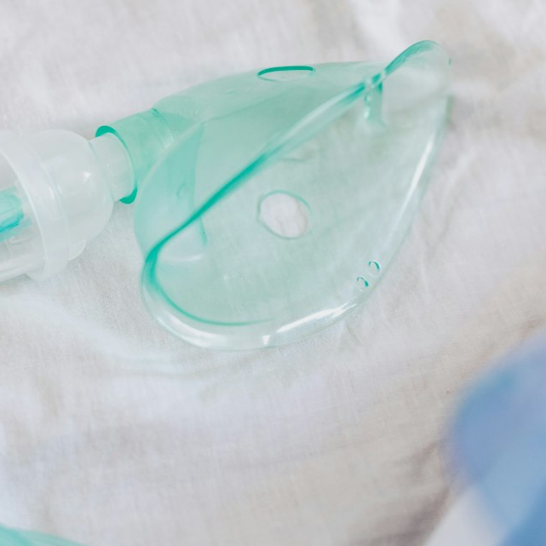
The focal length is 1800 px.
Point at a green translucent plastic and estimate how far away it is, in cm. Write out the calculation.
Position in the image: (279, 192)
Edge pixels: (145, 294), (448, 69)
Span in pixels = √((448 - 145)² + (294 - 69)²) = 377 px
True span ≈ 11.0 cm
Distance from the camera = focal length · true span / span in pixels = 1800 · 11.0 / 377 = 52.5 cm
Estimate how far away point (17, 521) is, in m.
0.48
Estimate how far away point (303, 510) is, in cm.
48.4
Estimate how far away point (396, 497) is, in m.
0.49
